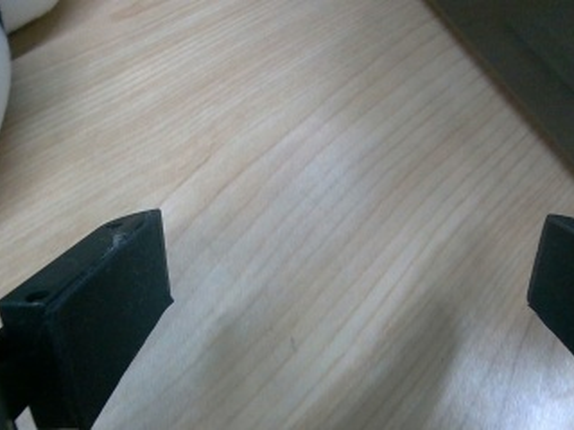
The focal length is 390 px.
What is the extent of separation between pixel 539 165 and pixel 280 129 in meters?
0.10

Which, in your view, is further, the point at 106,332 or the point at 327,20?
the point at 327,20

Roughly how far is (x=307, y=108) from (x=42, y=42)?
0.12 m

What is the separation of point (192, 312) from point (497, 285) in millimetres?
98

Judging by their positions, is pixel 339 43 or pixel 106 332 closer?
pixel 106 332

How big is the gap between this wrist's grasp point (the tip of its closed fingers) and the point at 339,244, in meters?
0.02

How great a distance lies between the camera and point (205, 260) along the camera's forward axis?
0.424 feet

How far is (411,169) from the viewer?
0.14 m

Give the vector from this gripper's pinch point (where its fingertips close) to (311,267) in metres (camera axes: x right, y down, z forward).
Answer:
(-0.009, 0.010, 0.014)

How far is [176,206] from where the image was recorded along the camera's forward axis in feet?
0.45

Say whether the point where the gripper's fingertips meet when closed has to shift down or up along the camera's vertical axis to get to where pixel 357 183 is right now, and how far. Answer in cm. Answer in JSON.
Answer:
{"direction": "up", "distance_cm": 1.9}

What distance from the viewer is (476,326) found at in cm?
11.6

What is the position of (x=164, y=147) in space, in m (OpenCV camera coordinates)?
(-0.046, -0.025, 0.150)

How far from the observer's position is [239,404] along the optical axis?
0.361ft

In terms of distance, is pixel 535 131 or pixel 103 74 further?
pixel 103 74

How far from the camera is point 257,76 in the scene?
0.17 metres

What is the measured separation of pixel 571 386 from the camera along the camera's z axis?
10.8cm

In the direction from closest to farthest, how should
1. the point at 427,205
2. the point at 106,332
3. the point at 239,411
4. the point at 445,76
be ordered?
the point at 106,332 < the point at 239,411 < the point at 427,205 < the point at 445,76

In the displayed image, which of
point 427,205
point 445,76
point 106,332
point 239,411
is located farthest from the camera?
point 445,76

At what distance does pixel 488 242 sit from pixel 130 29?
17.6 centimetres

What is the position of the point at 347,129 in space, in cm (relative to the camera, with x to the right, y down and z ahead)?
(2.4, -3.3, 15.1)

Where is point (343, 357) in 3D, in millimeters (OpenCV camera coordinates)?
(17, 42, 114)

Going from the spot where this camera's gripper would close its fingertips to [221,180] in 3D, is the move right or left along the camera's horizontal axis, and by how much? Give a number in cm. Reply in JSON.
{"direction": "left", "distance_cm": 4.0}

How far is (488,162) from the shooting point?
5.61 inches

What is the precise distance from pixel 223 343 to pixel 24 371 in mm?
64

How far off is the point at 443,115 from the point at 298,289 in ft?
0.30

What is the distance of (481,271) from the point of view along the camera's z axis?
4.88 inches
